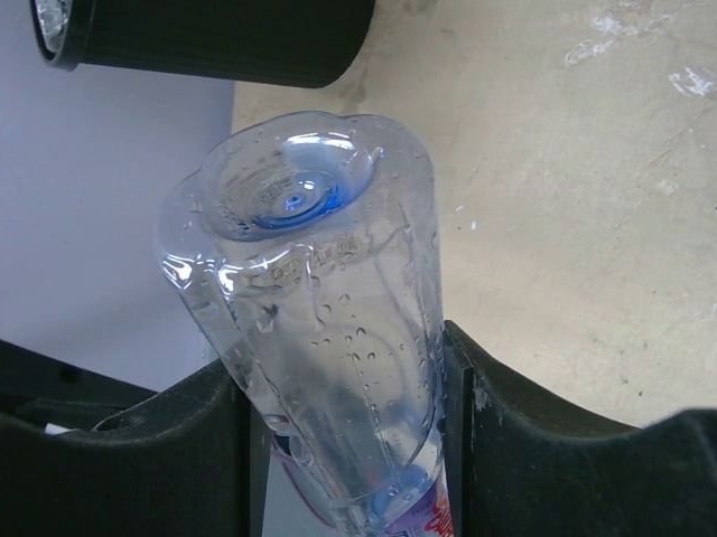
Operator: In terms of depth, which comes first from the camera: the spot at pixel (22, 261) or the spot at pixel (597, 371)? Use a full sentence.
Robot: Comparing how far the spot at pixel (22, 261) and the spot at pixel (597, 371) are from the camera, the nearer is the spot at pixel (597, 371).
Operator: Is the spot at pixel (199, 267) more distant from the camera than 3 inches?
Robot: Yes
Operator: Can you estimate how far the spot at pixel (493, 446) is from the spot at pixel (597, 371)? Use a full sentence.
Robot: In the real scene, the spot at pixel (597, 371) and the spot at pixel (493, 446) are separated by 12.4 inches, point to point.
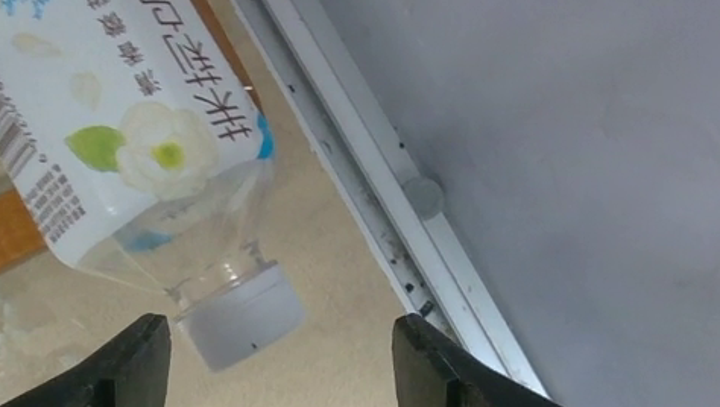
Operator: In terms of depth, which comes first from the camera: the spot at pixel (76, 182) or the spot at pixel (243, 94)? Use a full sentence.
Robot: Comparing how far the spot at pixel (76, 182) and the spot at pixel (243, 94) are from the camera, the nearer is the spot at pixel (76, 182).
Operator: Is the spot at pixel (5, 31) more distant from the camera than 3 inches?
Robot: Yes
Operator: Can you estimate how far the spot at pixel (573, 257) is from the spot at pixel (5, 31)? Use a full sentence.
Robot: In the real scene, the spot at pixel (5, 31) and the spot at pixel (573, 257) are separated by 7.1 inches, point to point.
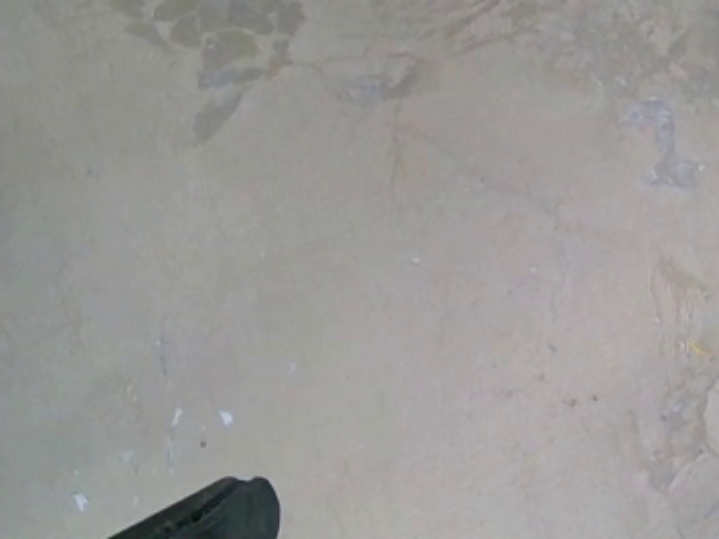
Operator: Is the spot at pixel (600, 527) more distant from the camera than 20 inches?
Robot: No
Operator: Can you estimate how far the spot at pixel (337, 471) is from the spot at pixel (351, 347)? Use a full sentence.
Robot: In the real scene, the spot at pixel (351, 347) and the spot at pixel (337, 471) are separated by 2.4 inches, point to point.
